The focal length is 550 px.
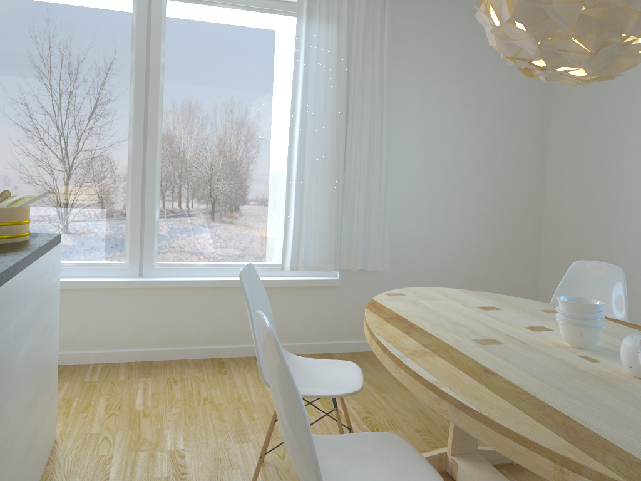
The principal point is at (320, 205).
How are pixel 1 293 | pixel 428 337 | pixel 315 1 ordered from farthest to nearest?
pixel 315 1 → pixel 428 337 → pixel 1 293

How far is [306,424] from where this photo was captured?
1264 millimetres

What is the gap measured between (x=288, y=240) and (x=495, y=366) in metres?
2.30

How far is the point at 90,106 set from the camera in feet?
11.6

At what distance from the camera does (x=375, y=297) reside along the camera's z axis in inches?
99.1

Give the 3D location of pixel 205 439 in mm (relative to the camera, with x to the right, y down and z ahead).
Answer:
(-546, 1104, 2618)

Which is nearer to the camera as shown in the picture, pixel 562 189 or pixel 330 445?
pixel 330 445

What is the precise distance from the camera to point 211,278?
12.3 feet

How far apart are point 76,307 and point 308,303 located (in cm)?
153

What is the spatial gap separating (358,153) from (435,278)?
3.76 ft

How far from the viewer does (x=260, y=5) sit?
3779 millimetres

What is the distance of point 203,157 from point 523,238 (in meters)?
2.57

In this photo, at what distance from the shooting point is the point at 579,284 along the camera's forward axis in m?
2.88

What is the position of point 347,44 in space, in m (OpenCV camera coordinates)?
(0.19, -1.11, 3.83)

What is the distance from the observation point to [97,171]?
358 centimetres

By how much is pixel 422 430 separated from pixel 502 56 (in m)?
1.92

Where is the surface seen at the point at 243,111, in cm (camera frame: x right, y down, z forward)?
(-53, -65, 382)

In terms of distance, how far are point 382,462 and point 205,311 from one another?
7.74 feet

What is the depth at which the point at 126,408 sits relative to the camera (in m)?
2.92

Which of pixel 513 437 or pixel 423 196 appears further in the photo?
pixel 423 196

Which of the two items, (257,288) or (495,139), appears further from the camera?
(495,139)

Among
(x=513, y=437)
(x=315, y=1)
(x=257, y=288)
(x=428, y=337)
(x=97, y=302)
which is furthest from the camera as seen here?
(x=315, y=1)

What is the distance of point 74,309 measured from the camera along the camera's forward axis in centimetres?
351
